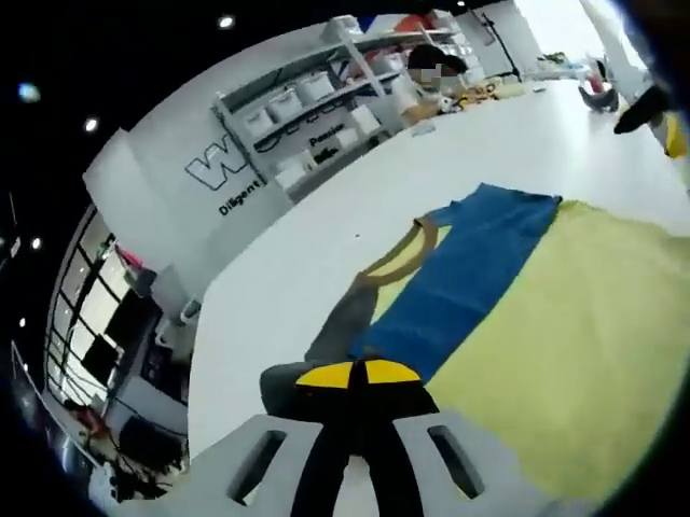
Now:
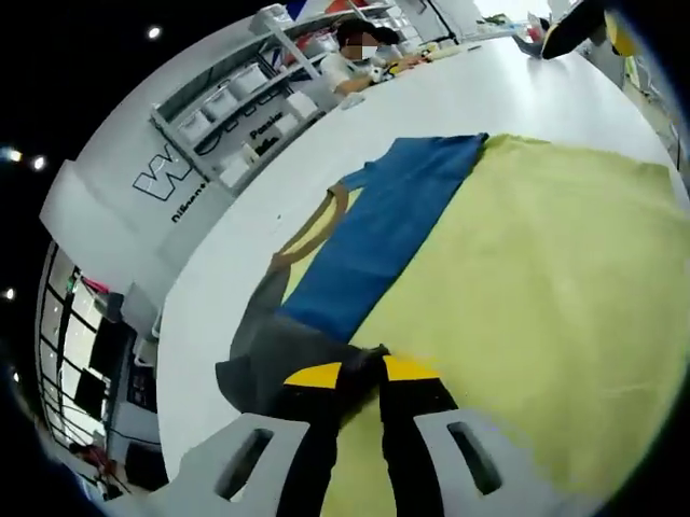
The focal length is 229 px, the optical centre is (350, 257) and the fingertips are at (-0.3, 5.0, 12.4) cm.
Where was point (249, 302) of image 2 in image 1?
[329, 316]
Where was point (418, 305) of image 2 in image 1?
[503, 341]
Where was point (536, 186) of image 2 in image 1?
[595, 251]
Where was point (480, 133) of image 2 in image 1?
[555, 195]
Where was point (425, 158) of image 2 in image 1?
[508, 210]
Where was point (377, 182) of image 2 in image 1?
[465, 224]
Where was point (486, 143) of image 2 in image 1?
[560, 206]
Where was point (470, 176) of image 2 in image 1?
[546, 234]
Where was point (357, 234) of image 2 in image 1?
[450, 270]
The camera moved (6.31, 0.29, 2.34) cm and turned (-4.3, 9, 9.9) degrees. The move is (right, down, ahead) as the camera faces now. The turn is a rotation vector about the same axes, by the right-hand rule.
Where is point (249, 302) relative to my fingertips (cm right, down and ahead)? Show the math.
Same point in image 1: (329, 316)
Lens distortion: too large to triangulate
Estimated depth ~ 25.7 cm
Right of the camera ~ -12.3 cm
Down from the camera ~ 5.4 cm
Offset = (right, down, depth) - fingertips = (-12.3, 5.4, 25.7) - (-0.3, 5.0, 12.4) = (-12.0, 0.4, 13.3) cm
If I closed now, would that point be between the fingertips? no
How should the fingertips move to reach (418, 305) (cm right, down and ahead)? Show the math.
Same point in image 1: (503, 341)
Lens distortion: too large to triangulate
Estimated depth ~ 14.3 cm
Right of the camera ~ 4.5 cm
Down from the camera ~ 3.1 cm
Offset = (right, down, depth) - fingertips = (4.5, 3.1, 14.3) - (-0.3, 5.0, 12.4) = (4.8, -1.9, 1.9) cm
If I closed now, would that point be between the fingertips? no
